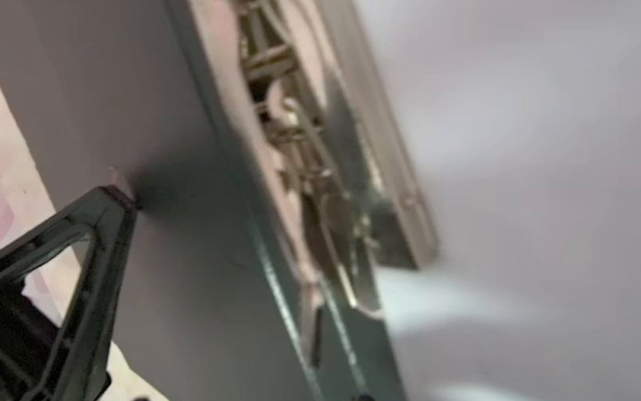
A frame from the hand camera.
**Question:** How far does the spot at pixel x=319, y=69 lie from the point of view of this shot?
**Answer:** around 73 millimeters

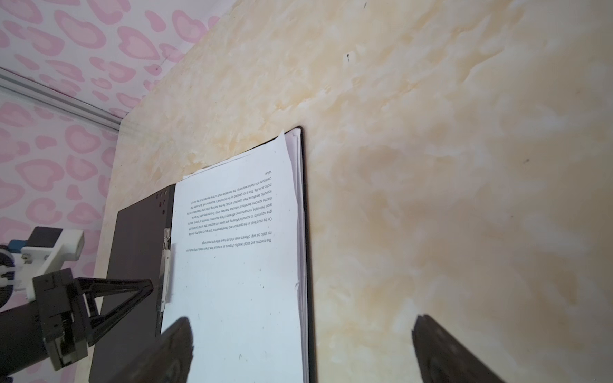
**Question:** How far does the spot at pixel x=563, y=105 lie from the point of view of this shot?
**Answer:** around 129 millimeters

